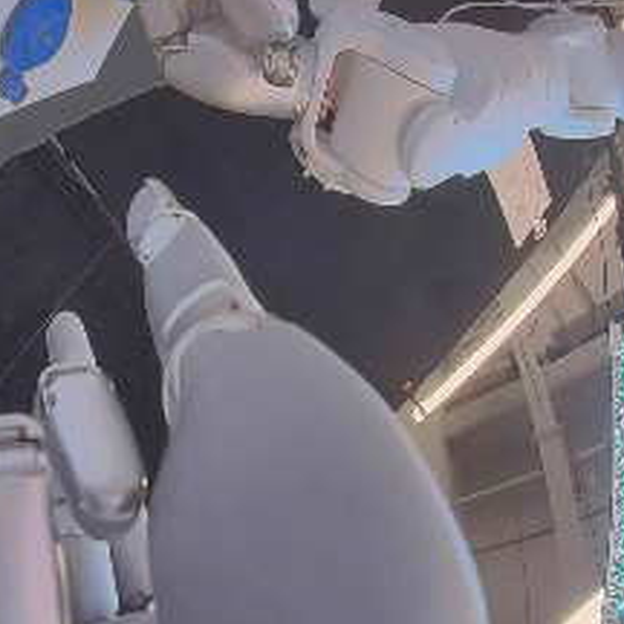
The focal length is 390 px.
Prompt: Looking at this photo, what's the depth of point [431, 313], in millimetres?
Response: approximately 1220 mm

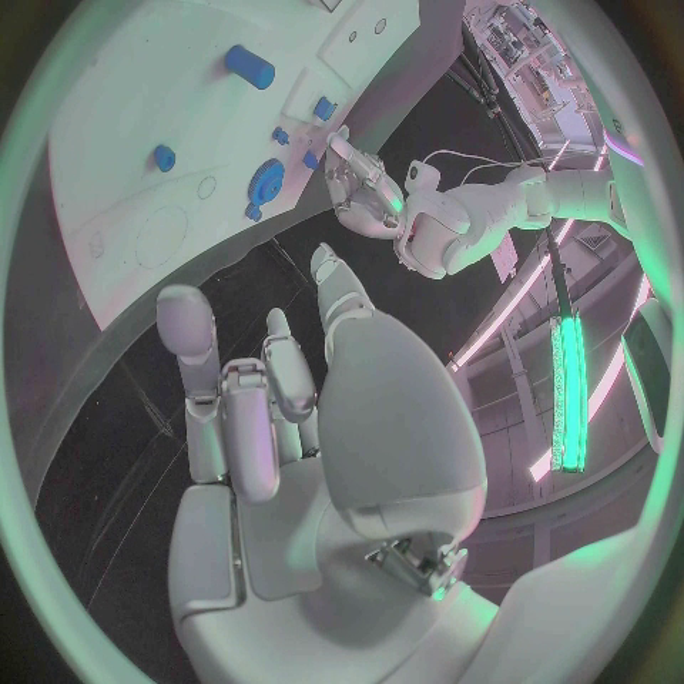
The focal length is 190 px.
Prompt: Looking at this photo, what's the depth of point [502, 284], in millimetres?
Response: approximately 936 mm

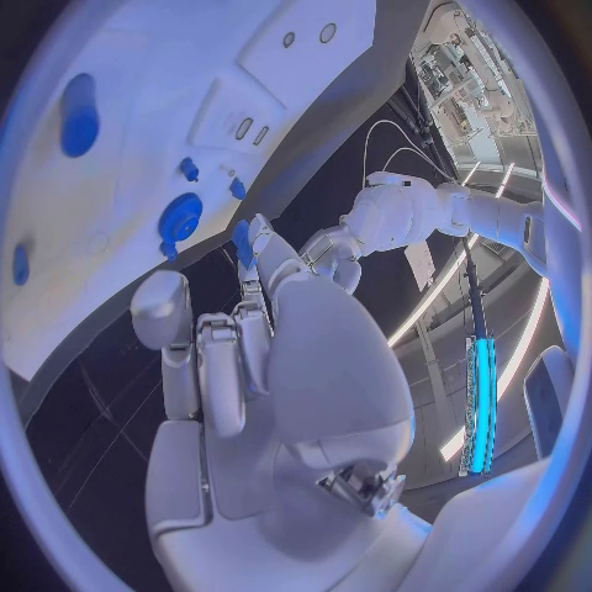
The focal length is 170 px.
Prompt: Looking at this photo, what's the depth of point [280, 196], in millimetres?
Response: approximately 506 mm

